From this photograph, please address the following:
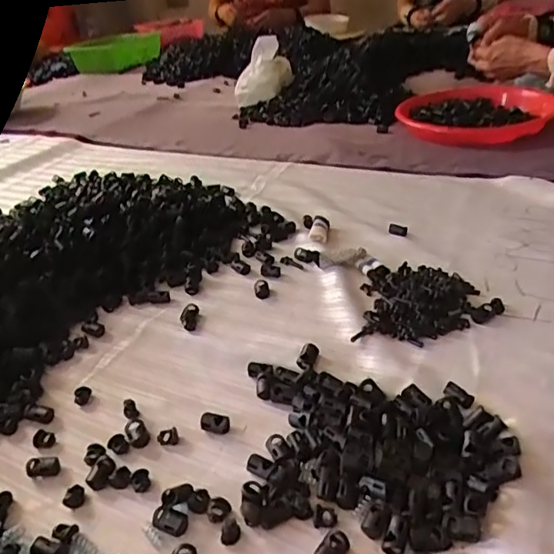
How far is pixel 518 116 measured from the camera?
0.644 m

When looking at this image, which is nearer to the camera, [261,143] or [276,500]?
[276,500]

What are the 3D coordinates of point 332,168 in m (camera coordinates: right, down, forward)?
(0.073, -0.141, 0.697)

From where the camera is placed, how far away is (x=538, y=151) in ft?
1.988

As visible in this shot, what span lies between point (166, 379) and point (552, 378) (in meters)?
0.284

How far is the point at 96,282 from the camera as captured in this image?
20.08 inches

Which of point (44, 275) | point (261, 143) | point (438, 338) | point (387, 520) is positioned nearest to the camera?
point (387, 520)

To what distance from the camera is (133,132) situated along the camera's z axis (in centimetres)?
92.2

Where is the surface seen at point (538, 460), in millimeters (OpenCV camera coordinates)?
(159, 112, 324)

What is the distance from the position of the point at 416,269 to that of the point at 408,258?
0.053 feet

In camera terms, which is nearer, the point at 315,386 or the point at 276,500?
the point at 276,500

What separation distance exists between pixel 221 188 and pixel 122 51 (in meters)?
0.864

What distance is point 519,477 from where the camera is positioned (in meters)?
0.315

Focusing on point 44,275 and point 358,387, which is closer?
point 358,387

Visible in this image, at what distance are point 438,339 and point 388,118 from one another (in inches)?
17.38

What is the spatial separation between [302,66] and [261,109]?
0.156 m

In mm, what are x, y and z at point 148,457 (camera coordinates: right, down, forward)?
(-87, 122, 361)

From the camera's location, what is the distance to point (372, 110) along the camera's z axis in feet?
2.556

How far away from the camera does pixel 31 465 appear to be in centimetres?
35.4

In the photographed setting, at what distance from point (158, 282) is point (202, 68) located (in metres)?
0.804

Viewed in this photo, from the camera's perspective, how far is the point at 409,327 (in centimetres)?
42.9

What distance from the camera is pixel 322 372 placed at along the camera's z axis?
0.404m

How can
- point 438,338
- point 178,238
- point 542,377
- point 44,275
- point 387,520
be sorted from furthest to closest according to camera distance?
point 178,238
point 44,275
point 438,338
point 542,377
point 387,520
